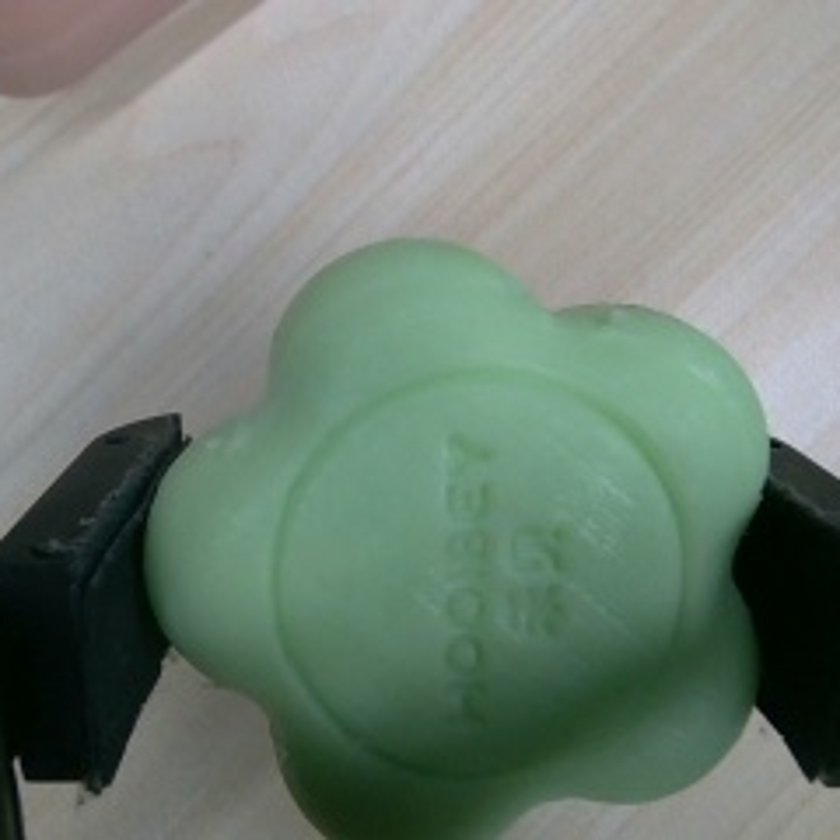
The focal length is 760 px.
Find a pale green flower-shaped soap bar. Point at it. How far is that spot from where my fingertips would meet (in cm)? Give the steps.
Where the fingertips would meet: pixel (429, 470), depth ≈ 11.4 cm
Pale green flower-shaped soap bar: pixel (442, 537), depth ≈ 6.9 cm
Forward = object depth − fingertip depth = 6.9 − 11.4 = -4.5 cm
Right of the fingertips ≈ -0.2 cm
Down from the fingertips ≈ 0.3 cm
Straight-line distance = √(forward² + right² + down²) = √((-4.5)² + (-0.2)² + 0.3²) = 4.5 cm
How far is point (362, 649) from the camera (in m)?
0.07
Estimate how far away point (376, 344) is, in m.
0.07
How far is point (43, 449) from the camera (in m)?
0.15
